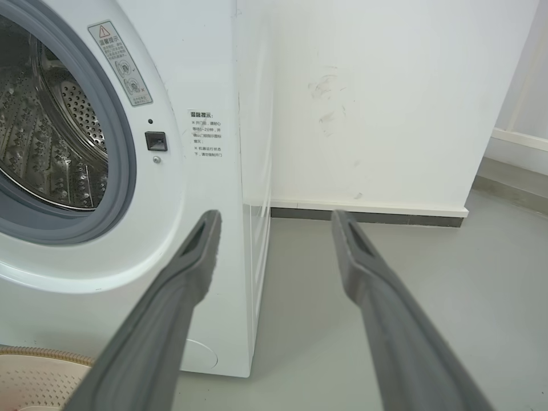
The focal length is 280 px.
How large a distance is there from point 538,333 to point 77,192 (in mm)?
1117

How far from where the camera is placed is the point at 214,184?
32.1cm

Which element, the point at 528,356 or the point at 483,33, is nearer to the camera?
the point at 528,356

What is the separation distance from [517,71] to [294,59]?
104.9cm

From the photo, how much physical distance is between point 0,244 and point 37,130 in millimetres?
354

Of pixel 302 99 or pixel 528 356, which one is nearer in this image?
pixel 528 356

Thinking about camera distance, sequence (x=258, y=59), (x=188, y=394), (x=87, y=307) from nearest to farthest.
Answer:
1. (x=258, y=59)
2. (x=87, y=307)
3. (x=188, y=394)

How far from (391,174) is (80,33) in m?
0.891

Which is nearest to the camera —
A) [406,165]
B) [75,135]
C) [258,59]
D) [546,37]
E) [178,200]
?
[178,200]

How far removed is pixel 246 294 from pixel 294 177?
62.2cm

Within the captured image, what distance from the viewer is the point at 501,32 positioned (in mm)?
695

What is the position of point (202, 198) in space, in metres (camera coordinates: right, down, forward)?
(-0.085, -0.008, 0.332)

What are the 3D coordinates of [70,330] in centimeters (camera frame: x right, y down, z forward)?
(-37.4, 23.0, 50.1)

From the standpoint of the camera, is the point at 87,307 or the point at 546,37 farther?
the point at 546,37

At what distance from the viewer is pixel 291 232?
997 millimetres

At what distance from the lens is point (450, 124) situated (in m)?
0.832

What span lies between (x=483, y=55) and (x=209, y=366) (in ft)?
3.306

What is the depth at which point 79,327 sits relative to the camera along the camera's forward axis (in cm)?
49.4

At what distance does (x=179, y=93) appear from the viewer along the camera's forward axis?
27.2 centimetres

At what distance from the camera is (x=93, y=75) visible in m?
0.287

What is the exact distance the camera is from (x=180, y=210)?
346 mm

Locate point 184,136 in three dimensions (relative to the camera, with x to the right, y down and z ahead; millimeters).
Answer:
(-95, -73, 294)

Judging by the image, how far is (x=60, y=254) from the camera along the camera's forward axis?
429 millimetres
